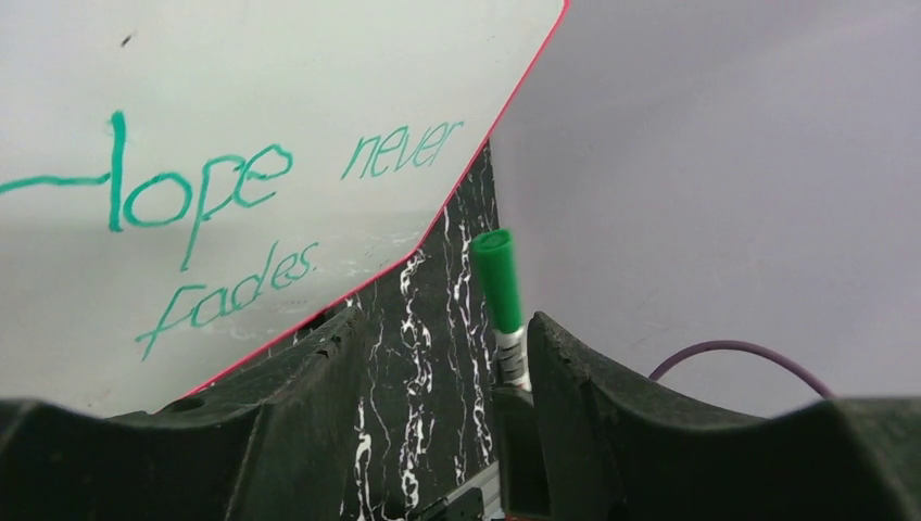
jaw tips to the whiteboard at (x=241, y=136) forward along the gripper's axis	2.9 in
lateral correction for the whiteboard	left
hand lateral shift for the pen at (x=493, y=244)	right by 0.6 in
the pen observed depth	5.7 in
